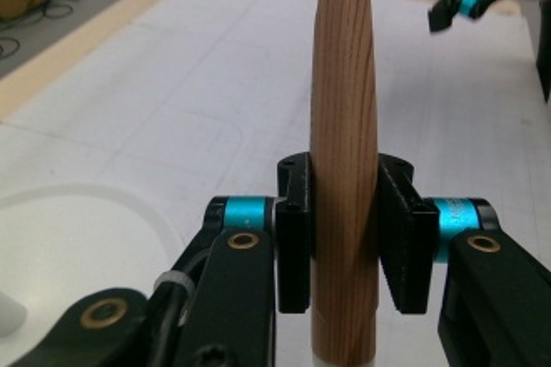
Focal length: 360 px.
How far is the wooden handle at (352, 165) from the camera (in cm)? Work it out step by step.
Physical span ≈ 1.6 cm
Endpoints: (313, 165), (376, 165)
Span in pixels = 376 − 313 = 63 px
Distance = focal length × physical span / span in pixels = 360 × 1.6 / 63 = 9.1 cm
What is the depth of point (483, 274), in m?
0.062
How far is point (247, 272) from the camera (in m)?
0.062
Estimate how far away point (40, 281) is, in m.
0.224
